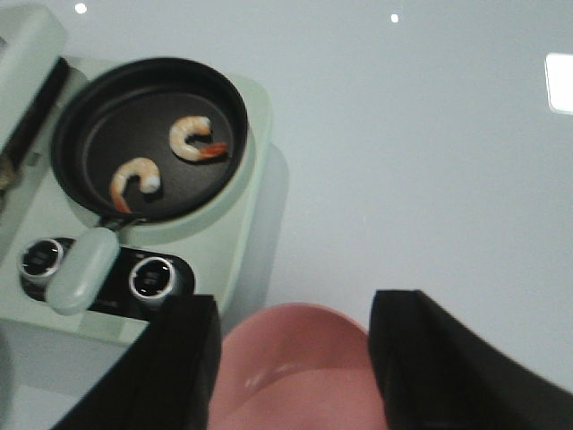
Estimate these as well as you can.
Find the distance between pixel (507, 414) and the camera. No need to be exact. Tell me briefly. Answer: Maybe 63 mm.
Is pixel (77, 207) in excess of 200 mm from the lens? (yes/no) Answer: yes
what depth is pixel (328, 250) at
No need to be exact. Tell me briefly. Answer: Its depth is about 395 mm.
